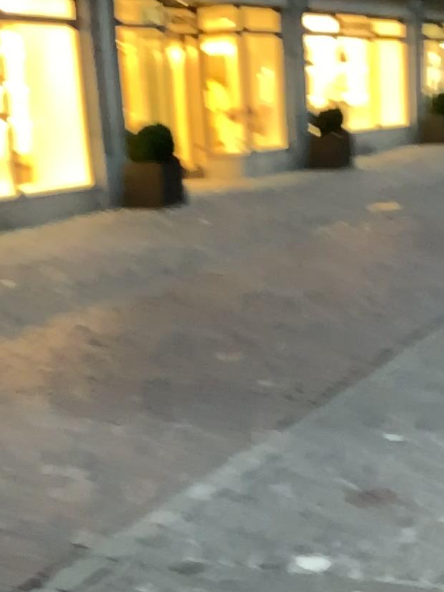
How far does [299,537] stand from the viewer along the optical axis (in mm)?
3453

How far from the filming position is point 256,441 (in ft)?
14.6

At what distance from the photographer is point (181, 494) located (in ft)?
12.9

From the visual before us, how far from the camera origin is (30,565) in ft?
11.2

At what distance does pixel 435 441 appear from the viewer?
4235 millimetres
